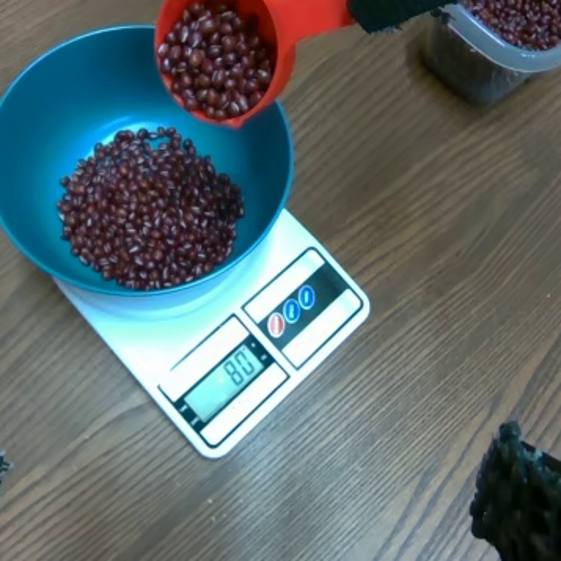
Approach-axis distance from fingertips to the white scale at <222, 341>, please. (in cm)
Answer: About 20.8cm along the axis.
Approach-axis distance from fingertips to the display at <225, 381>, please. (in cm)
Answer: About 19.3cm along the axis.
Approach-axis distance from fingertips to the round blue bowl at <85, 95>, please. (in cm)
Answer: About 27.1cm along the axis.
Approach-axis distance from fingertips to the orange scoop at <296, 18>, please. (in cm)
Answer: About 15.5cm along the axis.
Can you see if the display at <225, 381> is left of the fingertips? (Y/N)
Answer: Y.
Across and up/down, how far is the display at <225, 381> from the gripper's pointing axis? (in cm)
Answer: Move 1.4cm left and 12.9cm down.
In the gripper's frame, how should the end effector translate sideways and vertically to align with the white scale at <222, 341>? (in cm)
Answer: The gripper should go 1.7cm left and 10.9cm down.
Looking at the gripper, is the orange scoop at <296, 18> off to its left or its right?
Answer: Right, as far as I can tell.
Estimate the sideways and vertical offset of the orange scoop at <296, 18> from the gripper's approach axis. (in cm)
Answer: You'd move 1.9cm right and 7.7cm up.
